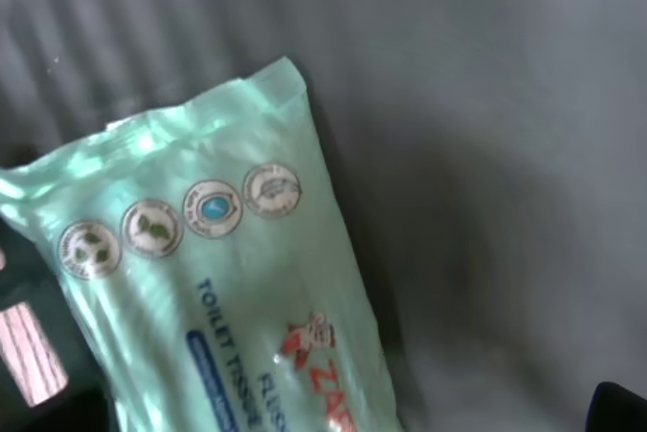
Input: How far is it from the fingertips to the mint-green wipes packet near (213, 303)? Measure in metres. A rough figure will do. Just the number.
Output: 0.05
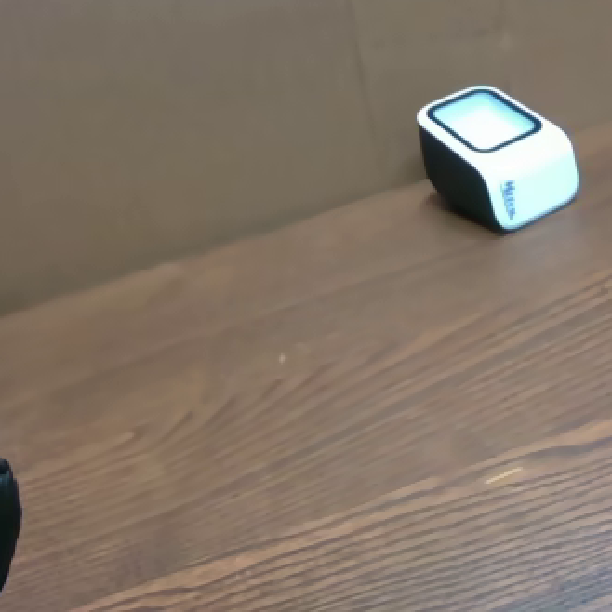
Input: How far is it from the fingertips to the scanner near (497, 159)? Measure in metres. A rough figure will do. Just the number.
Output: 0.43
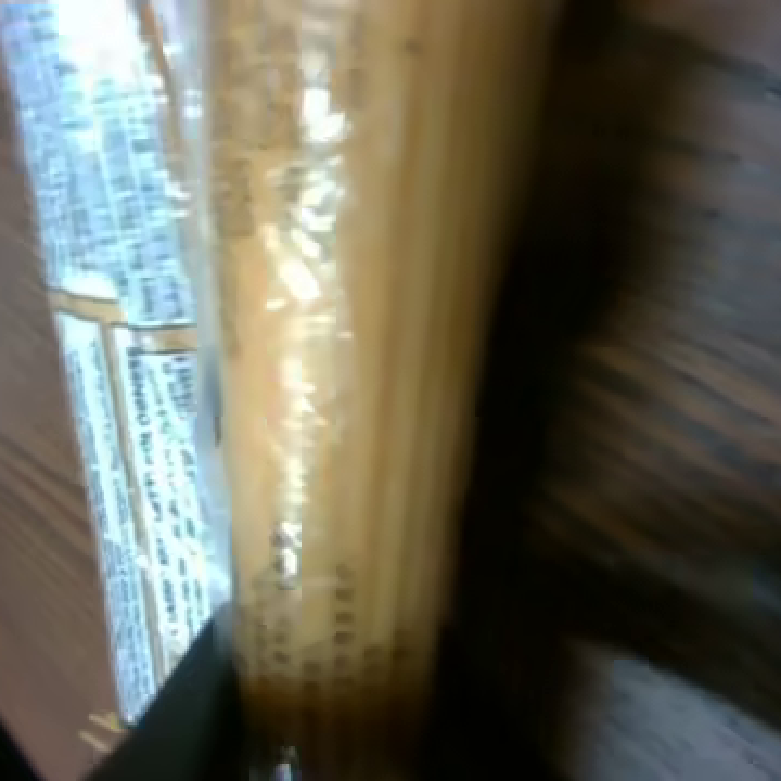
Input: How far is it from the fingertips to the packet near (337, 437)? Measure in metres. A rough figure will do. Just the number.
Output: 0.04
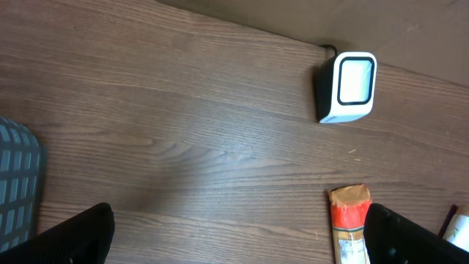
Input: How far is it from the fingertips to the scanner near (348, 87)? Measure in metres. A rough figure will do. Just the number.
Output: 0.40
